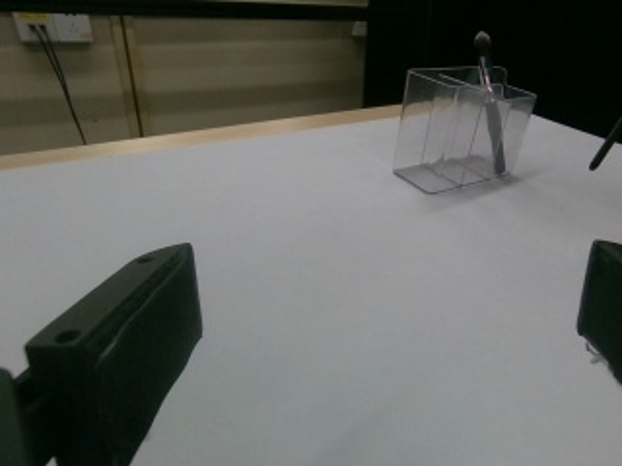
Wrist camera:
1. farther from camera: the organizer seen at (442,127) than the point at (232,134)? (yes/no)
No
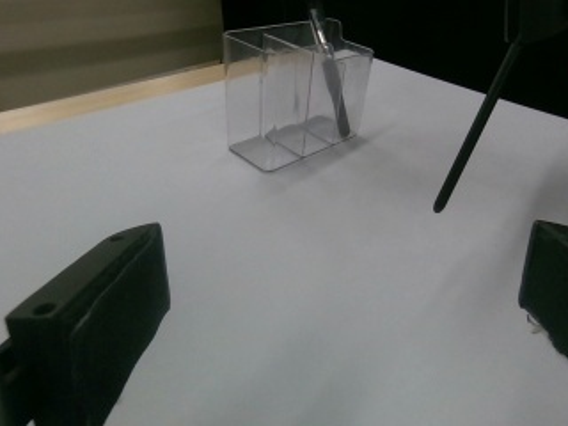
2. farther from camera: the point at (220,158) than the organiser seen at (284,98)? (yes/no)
Yes
